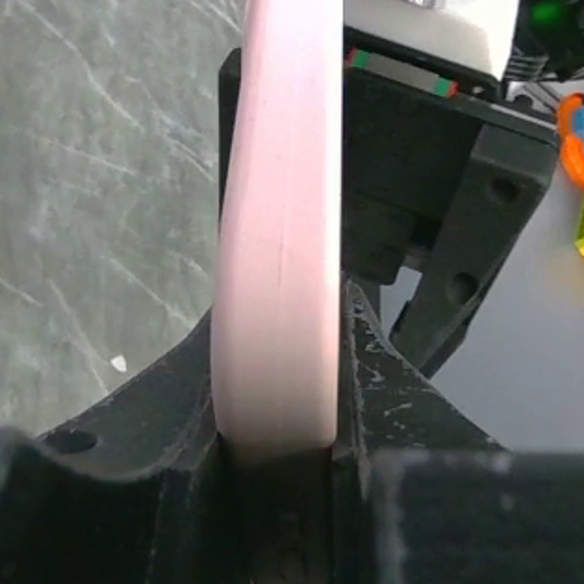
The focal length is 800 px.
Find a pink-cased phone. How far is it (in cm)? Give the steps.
Pixel: (280, 279)
Endpoints: (216, 293), (338, 295)
Size in pixels = √((338 − 216)² + (295 − 293)²) = 122 px
Real size ≈ 1.2 cm
Distance from the camera = focal length × real size / size in pixels = 800 × 1.2 / 122 = 7.9 cm
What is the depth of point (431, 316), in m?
0.228
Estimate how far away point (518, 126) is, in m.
0.208
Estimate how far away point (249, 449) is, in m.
0.078
